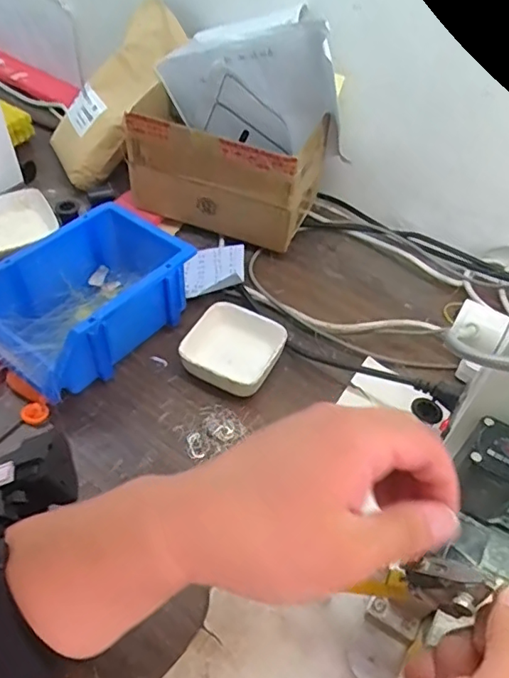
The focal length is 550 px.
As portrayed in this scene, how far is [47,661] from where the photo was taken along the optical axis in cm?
24.0

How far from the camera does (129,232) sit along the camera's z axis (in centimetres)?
57.7

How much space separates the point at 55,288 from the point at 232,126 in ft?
0.942

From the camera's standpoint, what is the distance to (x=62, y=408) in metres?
0.477

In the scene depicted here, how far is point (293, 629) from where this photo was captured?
374 millimetres

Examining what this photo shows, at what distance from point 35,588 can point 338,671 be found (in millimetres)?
224

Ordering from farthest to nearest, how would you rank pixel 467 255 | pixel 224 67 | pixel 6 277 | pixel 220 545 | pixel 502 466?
pixel 467 255
pixel 224 67
pixel 6 277
pixel 502 466
pixel 220 545

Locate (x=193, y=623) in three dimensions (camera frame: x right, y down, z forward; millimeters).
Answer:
(-42, 194, 371)

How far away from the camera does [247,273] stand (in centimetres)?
60.6

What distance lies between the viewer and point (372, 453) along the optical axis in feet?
0.784

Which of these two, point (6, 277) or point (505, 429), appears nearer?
point (505, 429)

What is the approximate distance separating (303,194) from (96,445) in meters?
0.344

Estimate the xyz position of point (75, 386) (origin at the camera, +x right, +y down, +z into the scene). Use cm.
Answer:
(-15.7, 4.2, 48.0)

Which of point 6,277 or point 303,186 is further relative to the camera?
point 303,186

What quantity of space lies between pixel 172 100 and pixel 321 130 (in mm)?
179

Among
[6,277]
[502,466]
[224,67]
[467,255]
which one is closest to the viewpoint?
[502,466]

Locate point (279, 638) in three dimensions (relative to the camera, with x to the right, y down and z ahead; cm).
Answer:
(1.7, 20.3, 37.0)

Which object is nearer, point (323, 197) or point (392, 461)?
point (392, 461)

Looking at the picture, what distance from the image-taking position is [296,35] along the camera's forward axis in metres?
0.541

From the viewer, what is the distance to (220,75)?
58.9 cm

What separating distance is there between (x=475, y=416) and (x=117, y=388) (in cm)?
30.5

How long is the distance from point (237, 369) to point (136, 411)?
0.102 meters

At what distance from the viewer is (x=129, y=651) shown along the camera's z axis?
0.364 metres
